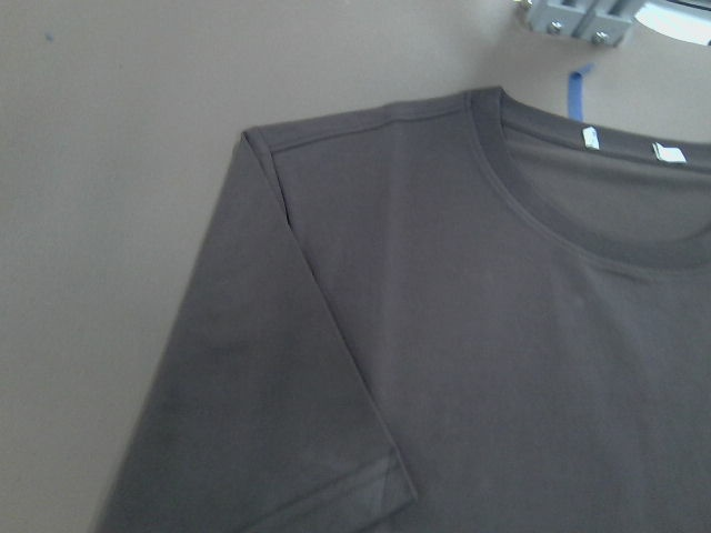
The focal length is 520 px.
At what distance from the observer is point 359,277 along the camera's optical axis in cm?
26.8

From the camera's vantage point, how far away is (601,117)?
1.100 feet

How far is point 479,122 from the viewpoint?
1.041ft

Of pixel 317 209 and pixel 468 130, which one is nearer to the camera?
pixel 317 209

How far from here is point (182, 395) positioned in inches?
9.22

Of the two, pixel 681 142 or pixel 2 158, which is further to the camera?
pixel 681 142

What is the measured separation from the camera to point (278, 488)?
226 millimetres

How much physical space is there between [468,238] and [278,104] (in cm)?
13.4

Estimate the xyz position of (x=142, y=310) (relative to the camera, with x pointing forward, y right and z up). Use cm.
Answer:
(24.6, -10.1, -1.9)

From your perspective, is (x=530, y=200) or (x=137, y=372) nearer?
(x=137, y=372)

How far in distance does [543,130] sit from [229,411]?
24.8 cm

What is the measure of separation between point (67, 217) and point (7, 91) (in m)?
0.086

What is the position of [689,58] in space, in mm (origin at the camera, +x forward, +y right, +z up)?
(369, 240, 152)

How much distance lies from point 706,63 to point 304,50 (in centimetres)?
28.8

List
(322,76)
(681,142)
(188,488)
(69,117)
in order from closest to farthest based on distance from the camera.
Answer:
(188,488), (69,117), (322,76), (681,142)

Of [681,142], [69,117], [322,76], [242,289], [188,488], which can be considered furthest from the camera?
[681,142]

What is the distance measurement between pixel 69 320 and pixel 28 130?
0.110 meters

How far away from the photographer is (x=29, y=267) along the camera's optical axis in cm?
24.5

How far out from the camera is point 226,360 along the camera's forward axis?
243mm

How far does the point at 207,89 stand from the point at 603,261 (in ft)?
0.814

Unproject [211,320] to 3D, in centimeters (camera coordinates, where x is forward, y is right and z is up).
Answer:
(24.9, -6.9, -2.4)

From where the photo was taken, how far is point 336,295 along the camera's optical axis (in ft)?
0.859

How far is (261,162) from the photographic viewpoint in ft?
0.934
